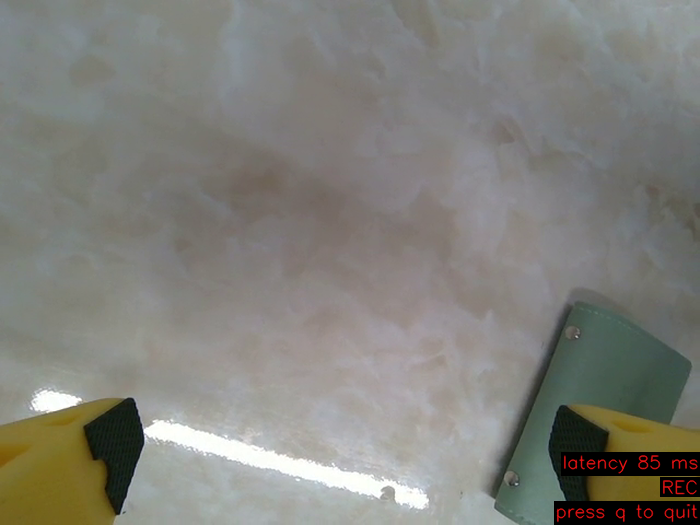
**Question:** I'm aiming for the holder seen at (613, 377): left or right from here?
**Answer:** right

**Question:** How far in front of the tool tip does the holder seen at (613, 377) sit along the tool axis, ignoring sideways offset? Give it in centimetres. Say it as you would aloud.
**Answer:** nine centimetres

